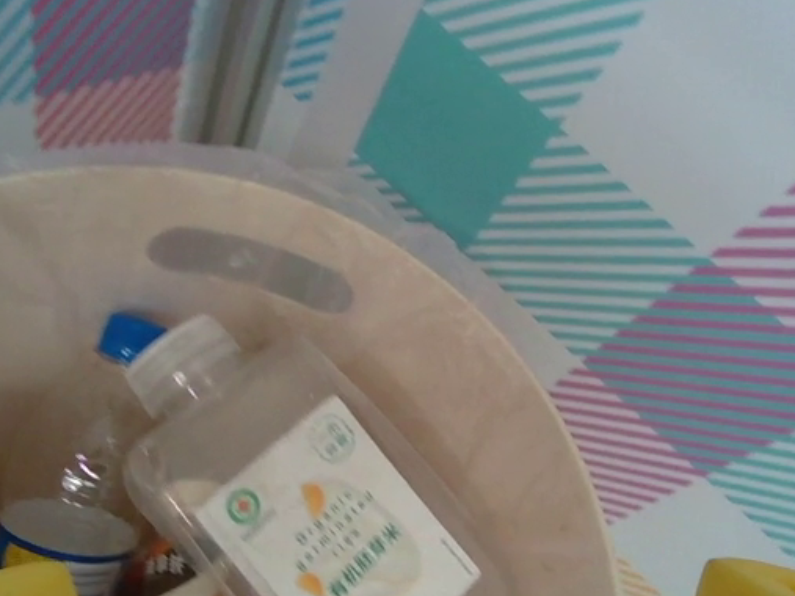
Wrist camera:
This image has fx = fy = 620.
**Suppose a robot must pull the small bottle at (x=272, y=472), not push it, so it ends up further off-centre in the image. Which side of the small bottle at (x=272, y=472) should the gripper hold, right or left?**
left

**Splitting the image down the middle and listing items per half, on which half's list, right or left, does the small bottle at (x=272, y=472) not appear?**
right

